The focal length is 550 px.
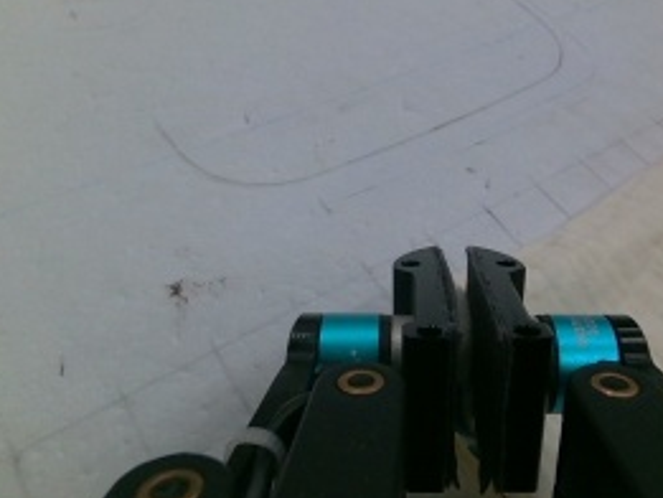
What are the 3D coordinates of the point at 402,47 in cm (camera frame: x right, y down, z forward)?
(2.5, -7.0, 19.1)

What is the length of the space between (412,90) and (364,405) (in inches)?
5.31

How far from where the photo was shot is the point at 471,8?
0.686 ft

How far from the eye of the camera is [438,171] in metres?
0.157

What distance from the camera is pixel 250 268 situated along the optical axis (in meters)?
0.135

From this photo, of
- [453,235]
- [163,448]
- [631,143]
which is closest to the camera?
[163,448]

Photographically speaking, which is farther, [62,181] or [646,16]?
[646,16]

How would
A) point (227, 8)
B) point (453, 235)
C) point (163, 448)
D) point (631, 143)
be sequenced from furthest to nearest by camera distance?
point (227, 8), point (631, 143), point (453, 235), point (163, 448)

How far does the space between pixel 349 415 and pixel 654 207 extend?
0.134 meters

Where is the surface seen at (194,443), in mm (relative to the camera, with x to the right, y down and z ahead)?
(-26, 38, 110)

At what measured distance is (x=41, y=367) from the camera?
0.389 ft

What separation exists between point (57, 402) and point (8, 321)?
2.3 cm

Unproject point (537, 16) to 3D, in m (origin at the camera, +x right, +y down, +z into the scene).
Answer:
(0.080, -0.091, 0.209)

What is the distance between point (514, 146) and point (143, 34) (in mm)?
123

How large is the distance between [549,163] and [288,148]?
0.256ft

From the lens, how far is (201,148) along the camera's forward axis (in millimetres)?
158

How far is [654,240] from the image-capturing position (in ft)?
0.478

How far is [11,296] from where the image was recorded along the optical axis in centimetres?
12.8

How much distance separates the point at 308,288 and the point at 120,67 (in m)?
0.096

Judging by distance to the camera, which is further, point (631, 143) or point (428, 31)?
point (428, 31)

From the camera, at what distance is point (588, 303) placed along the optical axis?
4.80 inches

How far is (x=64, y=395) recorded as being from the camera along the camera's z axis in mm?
115

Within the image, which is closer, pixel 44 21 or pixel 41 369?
pixel 41 369
